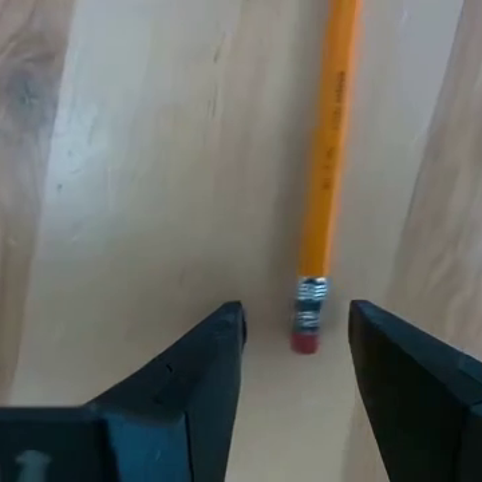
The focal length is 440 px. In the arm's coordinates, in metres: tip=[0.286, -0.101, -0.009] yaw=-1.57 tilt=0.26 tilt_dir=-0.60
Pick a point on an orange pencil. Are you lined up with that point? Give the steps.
Orange pencil: pixel (342, 31)
Spot straight below the gripper: (292, 321)
Offset right in the image ≈ 0.010 m
Offset up in the image ≈ 0.069 m
Image right, in the arm's axes = (cos(yaw), sin(yaw)) = (cos(-1.57), sin(-1.57)) = (0.001, -1.000)
Image up, in the arm's axes = (-sin(yaw), cos(yaw)) = (1.000, 0.001)
Move = offset right × image right + offset up × image up = 0.010 × (0.001, -1.000) + 0.069 × (1.000, 0.001) = (0.069, -0.010) m
Target = tip + move = (0.286, -0.101) + (0.069, -0.010) = (0.355, -0.111) m
Length of the move = √(0.069² + (-0.010)²) = 0.070 m
Lined up (within 0.02 m)? 0.070 ≥ 0.02, so no
